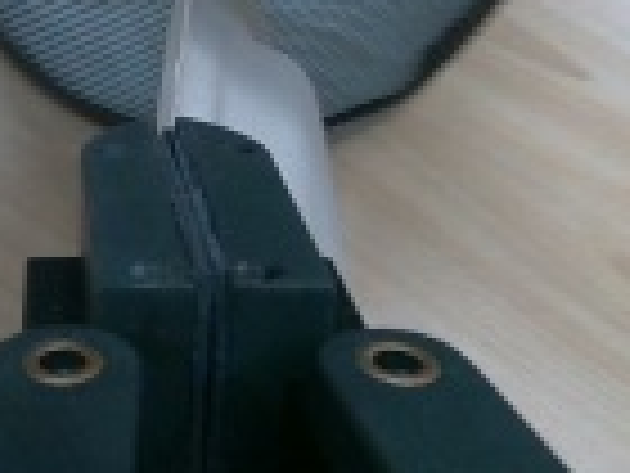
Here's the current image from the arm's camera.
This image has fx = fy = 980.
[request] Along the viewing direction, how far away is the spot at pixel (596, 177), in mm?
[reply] Estimated at 331 mm.
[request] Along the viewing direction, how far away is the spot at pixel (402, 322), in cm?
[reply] Its depth is about 30.0 cm.
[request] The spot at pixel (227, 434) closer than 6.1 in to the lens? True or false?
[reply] True.
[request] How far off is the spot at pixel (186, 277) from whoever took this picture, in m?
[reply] Close to 0.084 m.
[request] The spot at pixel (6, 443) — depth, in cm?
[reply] 6.2 cm, roughly.
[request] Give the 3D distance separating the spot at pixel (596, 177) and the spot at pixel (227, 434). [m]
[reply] I get 0.266 m.
